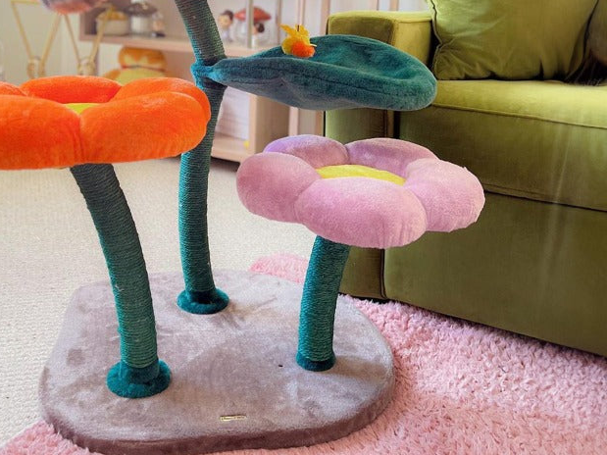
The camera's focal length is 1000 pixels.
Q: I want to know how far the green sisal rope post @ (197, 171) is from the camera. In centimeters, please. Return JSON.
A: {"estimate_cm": 187.9}
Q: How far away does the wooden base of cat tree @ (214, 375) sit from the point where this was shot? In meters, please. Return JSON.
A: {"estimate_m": 1.712}
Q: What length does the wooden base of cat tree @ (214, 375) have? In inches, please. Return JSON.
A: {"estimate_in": 23.3}
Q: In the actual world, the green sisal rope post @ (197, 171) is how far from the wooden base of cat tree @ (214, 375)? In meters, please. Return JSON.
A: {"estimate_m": 0.375}
